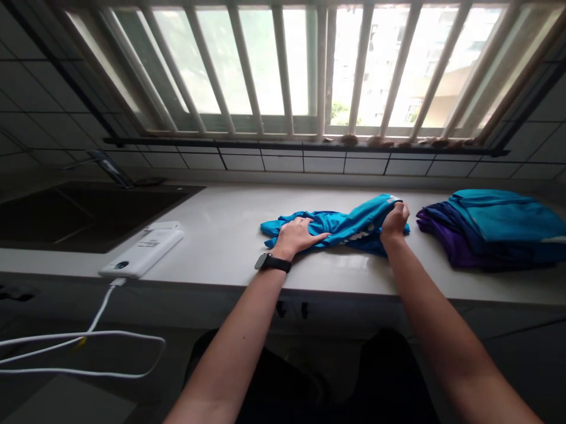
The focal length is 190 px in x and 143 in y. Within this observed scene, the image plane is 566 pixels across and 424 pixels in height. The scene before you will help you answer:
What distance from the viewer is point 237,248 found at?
449 mm

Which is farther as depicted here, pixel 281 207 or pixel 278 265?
pixel 281 207

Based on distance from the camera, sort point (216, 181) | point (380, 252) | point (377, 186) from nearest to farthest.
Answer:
point (380, 252) → point (377, 186) → point (216, 181)

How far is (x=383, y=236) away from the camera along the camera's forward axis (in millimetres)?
334

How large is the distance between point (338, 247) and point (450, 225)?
26.6 centimetres

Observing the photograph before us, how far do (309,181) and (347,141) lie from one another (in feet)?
0.788

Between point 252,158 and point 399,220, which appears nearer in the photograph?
point 399,220

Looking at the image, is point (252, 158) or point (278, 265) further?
point (252, 158)

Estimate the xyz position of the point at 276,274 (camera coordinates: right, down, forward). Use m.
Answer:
(-0.011, 0.140, 0.318)

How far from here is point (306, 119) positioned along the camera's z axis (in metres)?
0.592

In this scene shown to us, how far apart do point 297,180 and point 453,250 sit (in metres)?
0.590

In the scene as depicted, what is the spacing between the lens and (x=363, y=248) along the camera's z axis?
1.264ft

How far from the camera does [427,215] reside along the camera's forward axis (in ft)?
1.333

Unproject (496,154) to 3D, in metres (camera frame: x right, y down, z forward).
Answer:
(0.678, -0.249, 0.479)

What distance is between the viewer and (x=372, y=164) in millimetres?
620

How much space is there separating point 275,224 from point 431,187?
0.660 metres

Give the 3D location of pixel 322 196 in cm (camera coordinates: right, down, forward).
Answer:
(14.4, -7.7, 67.1)

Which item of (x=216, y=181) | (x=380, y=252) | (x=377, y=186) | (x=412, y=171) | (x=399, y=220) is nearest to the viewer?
(x=399, y=220)

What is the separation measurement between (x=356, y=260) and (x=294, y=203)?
1.072ft

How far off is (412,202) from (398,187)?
182 mm

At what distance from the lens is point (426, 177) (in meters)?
0.606

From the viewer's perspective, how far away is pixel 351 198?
0.642 meters

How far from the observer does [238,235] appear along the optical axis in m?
0.485
